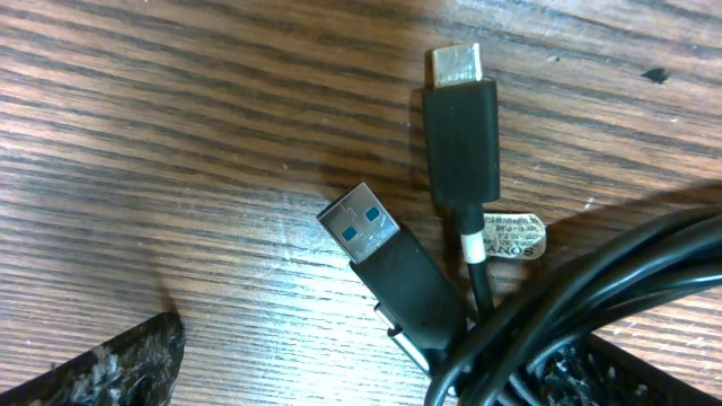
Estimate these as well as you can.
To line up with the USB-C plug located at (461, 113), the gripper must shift right.
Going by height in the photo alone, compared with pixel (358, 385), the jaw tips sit higher.
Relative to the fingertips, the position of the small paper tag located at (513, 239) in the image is higher.
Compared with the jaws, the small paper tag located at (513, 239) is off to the right.
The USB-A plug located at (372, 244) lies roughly 1.3 in from the fingertips.
